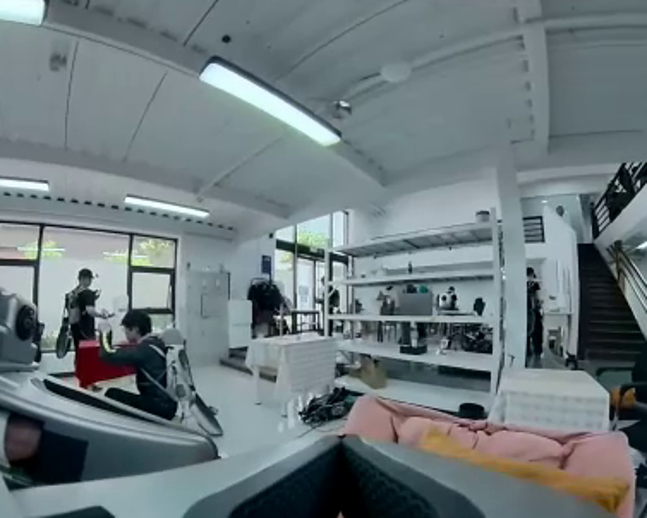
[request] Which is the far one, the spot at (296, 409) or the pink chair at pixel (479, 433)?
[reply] I'd go with the spot at (296, 409).
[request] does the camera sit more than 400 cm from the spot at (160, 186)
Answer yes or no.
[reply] No
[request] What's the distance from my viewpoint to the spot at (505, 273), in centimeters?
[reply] That's 215.0 cm.
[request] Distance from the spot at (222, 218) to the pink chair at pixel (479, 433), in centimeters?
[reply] Around 506.7 cm.
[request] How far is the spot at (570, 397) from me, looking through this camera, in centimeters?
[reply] Looks like 85.3 cm.
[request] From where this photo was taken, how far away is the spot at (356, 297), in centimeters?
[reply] That's 343.5 cm.
